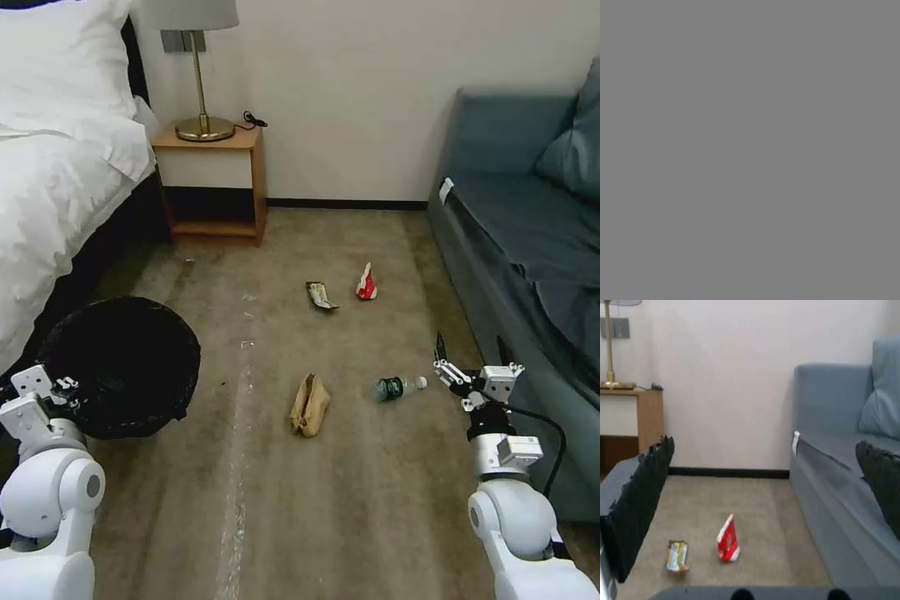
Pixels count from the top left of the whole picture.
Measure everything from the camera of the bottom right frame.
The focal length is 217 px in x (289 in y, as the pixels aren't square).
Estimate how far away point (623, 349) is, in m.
1.371
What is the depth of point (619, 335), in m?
1.362
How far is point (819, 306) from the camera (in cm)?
134.0
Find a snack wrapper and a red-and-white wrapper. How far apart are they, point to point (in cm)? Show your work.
Snack wrapper: at (677, 556), depth: about 77.4 cm
Red-and-white wrapper: at (728, 540), depth: about 80.9 cm
Offset across the image: about 18.1 cm
Depth offset = 80.9 - 77.4 = 3.5 cm
Distance = sqrt(offset across the image^2 + depth offset^2) = sqrt(18.1^2 + 3.5^2) = 18.4 cm
